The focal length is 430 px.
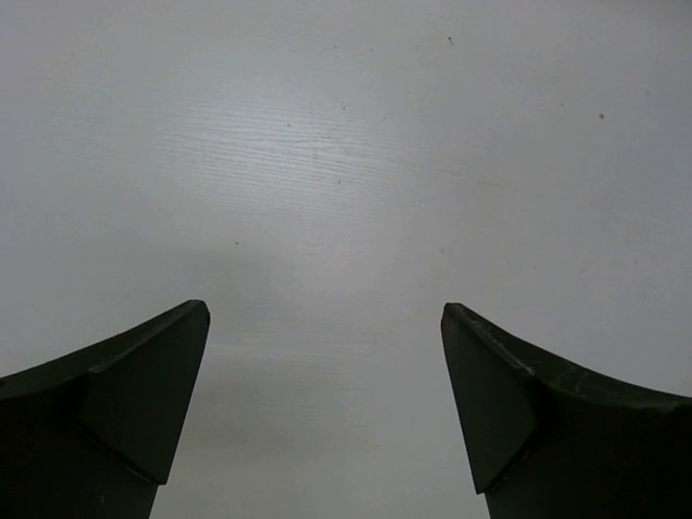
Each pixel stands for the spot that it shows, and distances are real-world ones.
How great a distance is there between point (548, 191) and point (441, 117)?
0.155 meters

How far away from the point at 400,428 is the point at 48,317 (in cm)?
35.7

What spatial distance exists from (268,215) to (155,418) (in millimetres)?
312

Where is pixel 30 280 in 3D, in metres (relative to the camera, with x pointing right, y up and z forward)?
(-0.269, -0.014, 0.364)

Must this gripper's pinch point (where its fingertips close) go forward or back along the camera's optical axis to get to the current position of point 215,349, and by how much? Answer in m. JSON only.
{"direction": "forward", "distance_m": 0.252}

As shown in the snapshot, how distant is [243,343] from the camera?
16.05 inches

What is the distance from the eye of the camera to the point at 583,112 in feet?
1.608

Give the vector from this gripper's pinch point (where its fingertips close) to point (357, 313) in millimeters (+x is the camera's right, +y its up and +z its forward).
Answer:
(24, -33, 284)

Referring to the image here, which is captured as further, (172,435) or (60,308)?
(60,308)

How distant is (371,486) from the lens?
1.460 feet

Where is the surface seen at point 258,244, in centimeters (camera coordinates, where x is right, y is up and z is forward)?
(-7.7, 1.9, 40.7)

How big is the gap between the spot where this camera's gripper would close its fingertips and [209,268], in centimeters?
27.4

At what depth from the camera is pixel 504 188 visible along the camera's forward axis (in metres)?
0.468

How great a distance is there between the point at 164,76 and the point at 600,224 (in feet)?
1.647

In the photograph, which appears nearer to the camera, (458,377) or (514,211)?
(458,377)

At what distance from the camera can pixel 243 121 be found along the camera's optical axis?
1.313 feet

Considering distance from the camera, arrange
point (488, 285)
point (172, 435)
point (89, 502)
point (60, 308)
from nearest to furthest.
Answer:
1. point (89, 502)
2. point (172, 435)
3. point (60, 308)
4. point (488, 285)

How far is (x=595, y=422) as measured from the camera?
60 millimetres

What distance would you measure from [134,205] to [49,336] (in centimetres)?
13.7

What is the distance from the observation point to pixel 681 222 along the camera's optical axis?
527 mm

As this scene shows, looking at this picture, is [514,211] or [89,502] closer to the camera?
[89,502]

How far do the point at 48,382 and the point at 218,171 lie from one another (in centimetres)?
34.2

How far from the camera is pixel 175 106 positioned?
1.265 ft

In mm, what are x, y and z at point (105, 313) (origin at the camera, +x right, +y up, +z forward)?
(-210, -43, 378)

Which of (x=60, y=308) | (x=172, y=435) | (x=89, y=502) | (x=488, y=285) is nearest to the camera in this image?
(x=89, y=502)

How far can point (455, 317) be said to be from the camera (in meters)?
0.132

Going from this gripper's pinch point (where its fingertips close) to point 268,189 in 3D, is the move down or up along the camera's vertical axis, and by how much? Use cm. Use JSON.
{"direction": "up", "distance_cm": 8.9}
